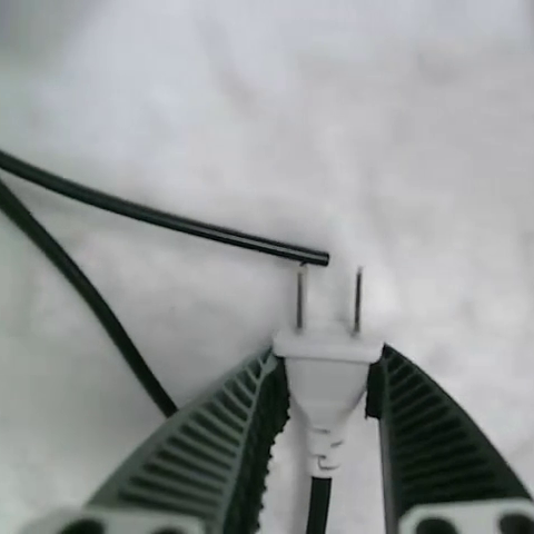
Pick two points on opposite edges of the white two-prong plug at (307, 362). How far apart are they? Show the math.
Real size ≈ 2.3 cm
Edge pixels: (274, 350), (365, 383)
Apparent size = √((365 − 274)² + (383 − 350)²) = 97 px
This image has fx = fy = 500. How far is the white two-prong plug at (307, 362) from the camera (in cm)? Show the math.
Distance = focal length × real size ÷ apparent size = 500 × 2.3 ÷ 97 = 11.9 cm
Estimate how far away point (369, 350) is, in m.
0.118
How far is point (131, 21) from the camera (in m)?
0.101
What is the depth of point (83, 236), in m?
0.117
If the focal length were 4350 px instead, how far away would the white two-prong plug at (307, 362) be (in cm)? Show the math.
Distance = focal length × real size ÷ apparent size = 4350 × 2.3 ÷ 97 = 103.1 cm
